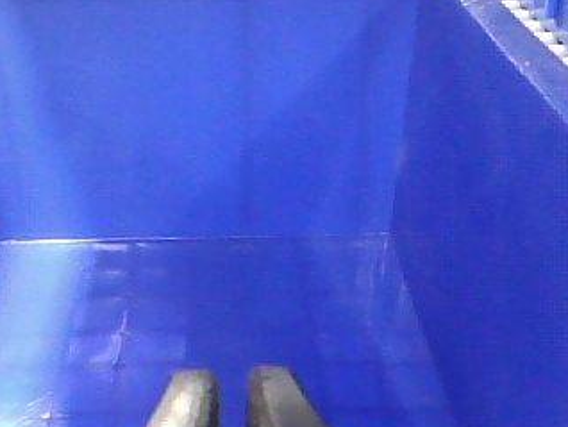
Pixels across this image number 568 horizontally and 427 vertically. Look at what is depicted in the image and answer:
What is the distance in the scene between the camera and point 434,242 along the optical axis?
438 mm

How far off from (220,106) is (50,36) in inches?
3.92

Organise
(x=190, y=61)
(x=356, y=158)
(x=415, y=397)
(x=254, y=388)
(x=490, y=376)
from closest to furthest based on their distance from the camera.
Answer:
(x=254, y=388)
(x=490, y=376)
(x=415, y=397)
(x=190, y=61)
(x=356, y=158)

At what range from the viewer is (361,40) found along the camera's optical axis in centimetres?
48.1

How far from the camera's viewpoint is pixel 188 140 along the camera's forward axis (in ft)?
1.646

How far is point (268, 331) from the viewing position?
456 mm

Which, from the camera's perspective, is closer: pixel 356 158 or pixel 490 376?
pixel 490 376

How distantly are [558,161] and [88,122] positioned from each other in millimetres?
285

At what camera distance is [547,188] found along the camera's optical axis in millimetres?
299

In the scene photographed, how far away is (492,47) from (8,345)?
0.273m

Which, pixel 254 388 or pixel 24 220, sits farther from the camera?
pixel 24 220

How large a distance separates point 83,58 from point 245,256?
0.146 m

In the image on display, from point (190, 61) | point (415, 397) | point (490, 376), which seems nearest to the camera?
point (490, 376)

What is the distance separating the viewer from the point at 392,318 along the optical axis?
465mm

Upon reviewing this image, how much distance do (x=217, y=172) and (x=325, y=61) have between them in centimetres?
9.0

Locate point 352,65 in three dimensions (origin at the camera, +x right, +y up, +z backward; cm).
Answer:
(3.7, 8.1, -48.7)

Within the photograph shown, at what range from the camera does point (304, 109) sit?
19.59 inches

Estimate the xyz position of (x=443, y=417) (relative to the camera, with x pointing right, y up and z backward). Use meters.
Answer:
(0.071, -0.091, -0.401)

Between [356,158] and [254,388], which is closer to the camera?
[254,388]

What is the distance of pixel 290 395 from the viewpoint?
0.108 m

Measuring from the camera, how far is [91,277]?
49.6cm

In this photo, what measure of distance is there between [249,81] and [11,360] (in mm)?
195

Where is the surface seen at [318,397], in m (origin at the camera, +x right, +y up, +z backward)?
(0.016, -0.086, -0.412)
